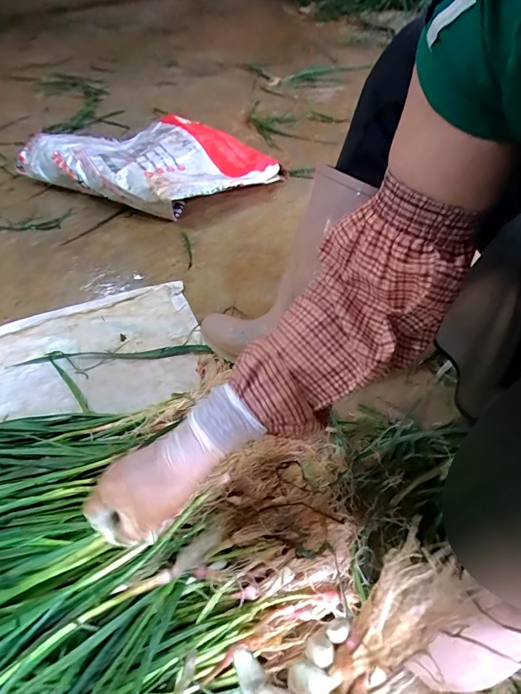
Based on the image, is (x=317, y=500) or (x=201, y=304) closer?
(x=317, y=500)

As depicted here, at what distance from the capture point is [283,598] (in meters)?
0.404

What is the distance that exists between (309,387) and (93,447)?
0.326 meters

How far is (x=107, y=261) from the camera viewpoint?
0.931 m

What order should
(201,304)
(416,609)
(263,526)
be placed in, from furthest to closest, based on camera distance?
1. (201,304)
2. (263,526)
3. (416,609)

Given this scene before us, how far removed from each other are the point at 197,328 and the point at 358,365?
468mm

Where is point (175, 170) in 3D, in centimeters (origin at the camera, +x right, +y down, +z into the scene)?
(-21.8, -45.3, 100.5)

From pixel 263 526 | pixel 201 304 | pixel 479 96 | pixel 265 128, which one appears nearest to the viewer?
pixel 479 96

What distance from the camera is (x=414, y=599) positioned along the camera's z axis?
270 mm

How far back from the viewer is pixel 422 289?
11.30 inches

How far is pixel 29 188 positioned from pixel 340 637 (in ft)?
4.478

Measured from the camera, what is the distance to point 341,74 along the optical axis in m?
1.802

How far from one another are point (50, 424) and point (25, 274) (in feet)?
1.508

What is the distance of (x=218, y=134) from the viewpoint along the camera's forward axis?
1217mm

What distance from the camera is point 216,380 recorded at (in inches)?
25.27

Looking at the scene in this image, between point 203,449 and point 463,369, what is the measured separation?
364 millimetres

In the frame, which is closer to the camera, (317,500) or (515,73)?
(515,73)

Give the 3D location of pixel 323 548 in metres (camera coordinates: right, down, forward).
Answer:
(0.068, 0.219, 0.427)

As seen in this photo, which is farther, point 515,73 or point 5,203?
point 5,203

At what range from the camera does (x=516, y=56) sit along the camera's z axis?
180 millimetres

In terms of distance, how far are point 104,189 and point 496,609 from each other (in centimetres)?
107.4

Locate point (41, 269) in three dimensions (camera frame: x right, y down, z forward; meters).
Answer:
(-0.506, -0.179, 0.906)

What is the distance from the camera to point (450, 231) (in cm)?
27.2
